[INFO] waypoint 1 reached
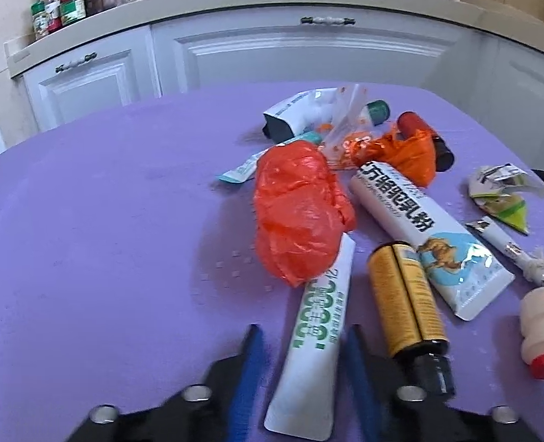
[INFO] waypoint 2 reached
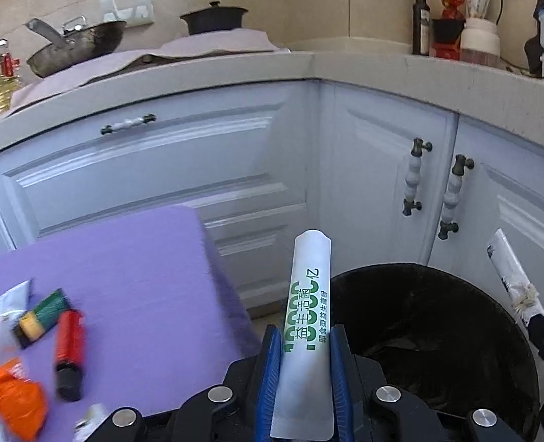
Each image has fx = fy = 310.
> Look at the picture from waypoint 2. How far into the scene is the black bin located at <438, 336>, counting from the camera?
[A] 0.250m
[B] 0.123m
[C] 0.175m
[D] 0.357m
D
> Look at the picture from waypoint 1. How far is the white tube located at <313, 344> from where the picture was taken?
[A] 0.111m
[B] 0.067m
A
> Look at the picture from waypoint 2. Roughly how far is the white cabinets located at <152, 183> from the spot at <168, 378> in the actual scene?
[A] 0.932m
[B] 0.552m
B
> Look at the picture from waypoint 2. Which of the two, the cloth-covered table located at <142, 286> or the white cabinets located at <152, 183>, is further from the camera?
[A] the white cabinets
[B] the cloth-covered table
A
